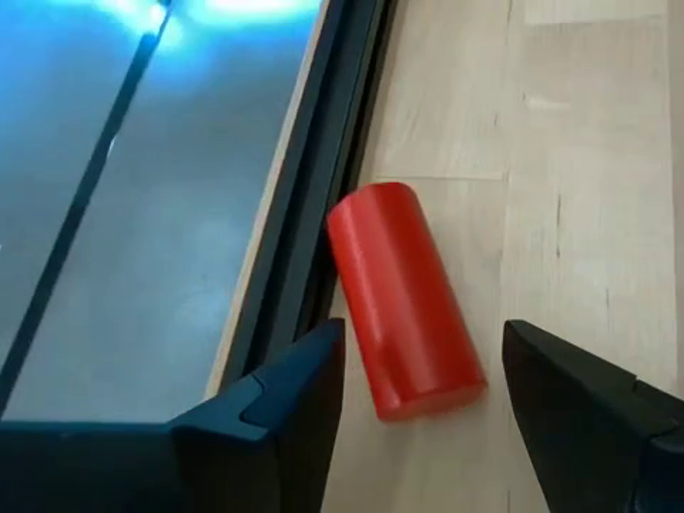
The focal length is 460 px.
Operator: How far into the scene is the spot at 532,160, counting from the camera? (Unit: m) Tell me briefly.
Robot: Around 0.145 meters.
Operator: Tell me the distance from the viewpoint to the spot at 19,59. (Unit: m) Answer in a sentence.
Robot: It's about 1.940 meters away.
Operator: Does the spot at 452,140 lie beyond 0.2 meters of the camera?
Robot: No
